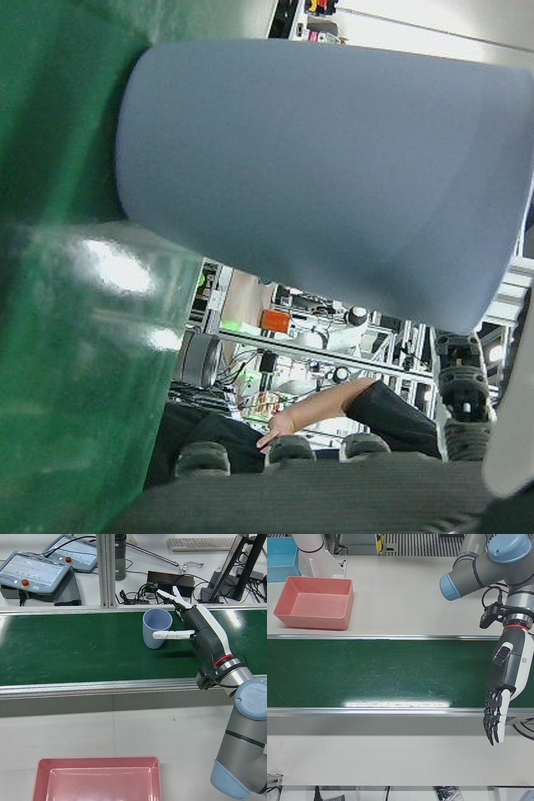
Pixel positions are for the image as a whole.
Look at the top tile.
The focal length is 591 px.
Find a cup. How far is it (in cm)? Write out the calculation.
Position in the image: (326, 177)
Edges: (116, 145), (527, 206)
Apparent size = √((527 - 116)² + (206 - 145)²) = 416 px
True size ≈ 10.5 cm
Distance from the camera = focal length · true size / apparent size = 591 · 10.5 / 416 = 14.9 cm
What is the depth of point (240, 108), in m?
0.144
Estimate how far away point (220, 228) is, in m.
0.158
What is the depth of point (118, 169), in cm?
15.9
